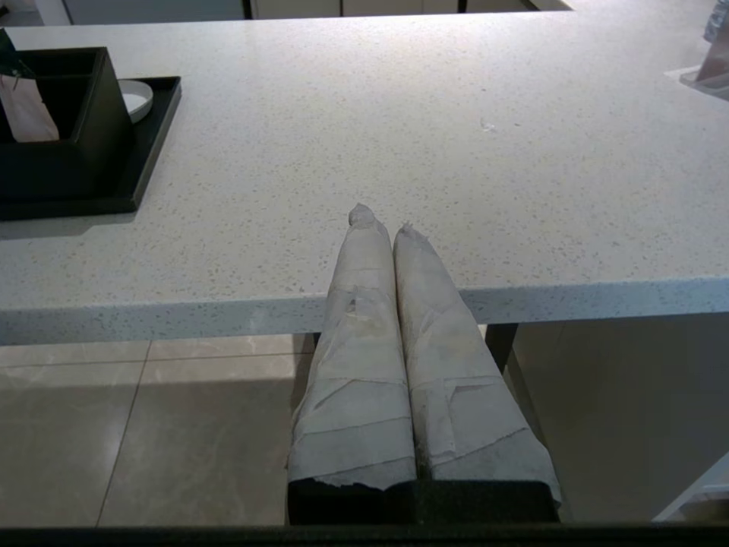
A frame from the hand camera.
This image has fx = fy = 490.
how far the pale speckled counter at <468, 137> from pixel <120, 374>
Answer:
1.148 m
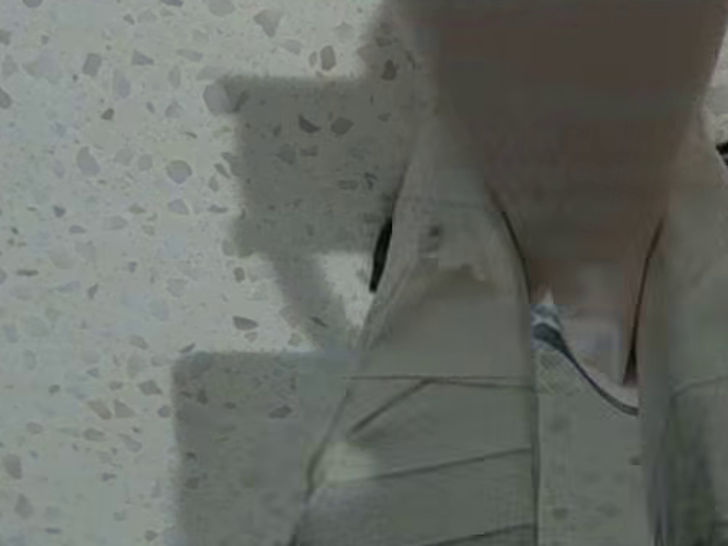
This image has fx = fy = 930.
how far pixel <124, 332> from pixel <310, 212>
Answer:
0.035 m
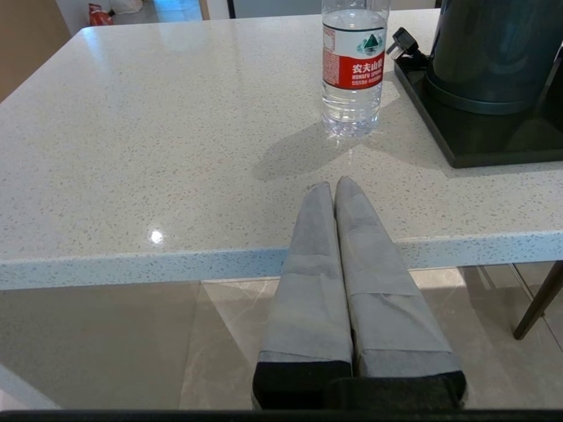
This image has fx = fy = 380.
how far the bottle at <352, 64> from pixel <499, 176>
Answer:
0.183 m
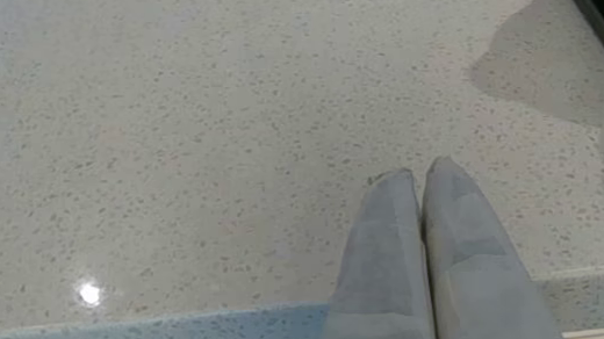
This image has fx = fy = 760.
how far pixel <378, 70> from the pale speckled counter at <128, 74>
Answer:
0.157 m
